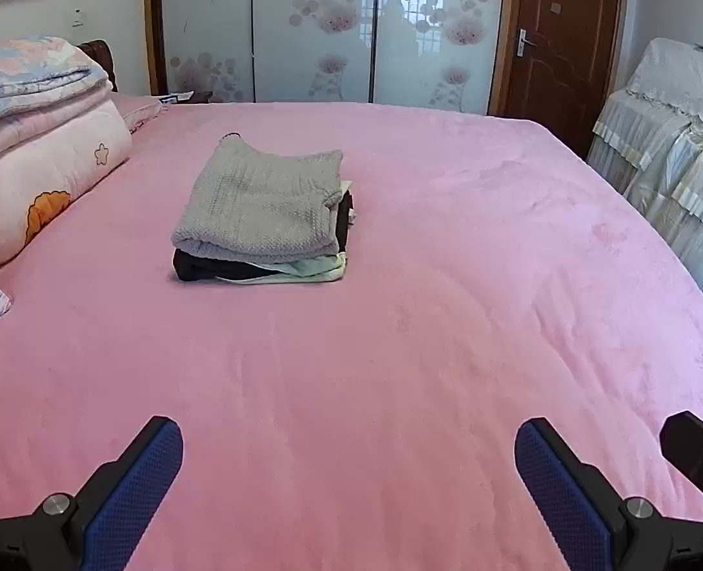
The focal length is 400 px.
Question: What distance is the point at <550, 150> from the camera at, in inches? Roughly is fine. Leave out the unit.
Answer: 47

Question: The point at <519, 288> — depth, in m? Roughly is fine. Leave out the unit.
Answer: 0.57

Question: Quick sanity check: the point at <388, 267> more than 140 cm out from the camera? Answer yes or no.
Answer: no

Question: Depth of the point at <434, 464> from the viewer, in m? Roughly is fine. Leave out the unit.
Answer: 0.34

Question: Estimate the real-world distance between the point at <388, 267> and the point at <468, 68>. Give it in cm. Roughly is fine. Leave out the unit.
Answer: 191

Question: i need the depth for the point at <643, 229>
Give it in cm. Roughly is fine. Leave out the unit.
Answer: 77

